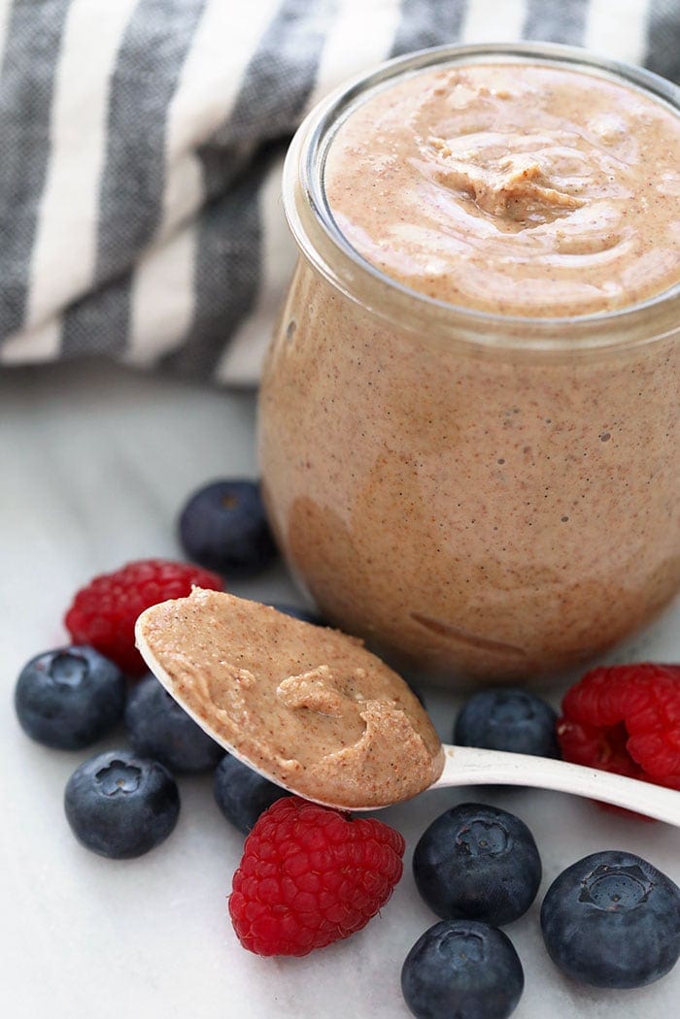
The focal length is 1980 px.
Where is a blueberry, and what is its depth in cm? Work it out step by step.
Position in the image: (477, 865)
Endpoints: (416, 847), (539, 882)
Apparent size = sqrt((539 - 416)^2 + (882 - 847)^2) = 128 px
Actual size: about 1.6 cm
Distance = focal length * actual size / apparent size = 1980 * 1.6 / 128 = 24.8 cm
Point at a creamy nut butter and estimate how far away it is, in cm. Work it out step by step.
Position in the image: (295, 698)
Endpoints: (143, 612), (433, 780)
Apparent size = sqrt((433 - 143)^2 + (780 - 612)^2) = 335 px
Actual size: about 4.1 cm
Distance = focal length * actual size / apparent size = 1980 * 4.1 / 335 = 24.2 cm
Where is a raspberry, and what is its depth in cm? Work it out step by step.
Position in the image: (311, 877)
Endpoints: (233, 922), (392, 829)
Apparent size = sqrt((392 - 233)^2 + (922 - 829)^2) = 184 px
Actual size: about 2.2 cm
Distance = focal length * actual size / apparent size = 1980 * 2.2 / 184 = 23.7 cm
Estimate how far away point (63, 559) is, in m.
0.291
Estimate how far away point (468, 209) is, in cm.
23.8
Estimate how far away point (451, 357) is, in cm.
23.3
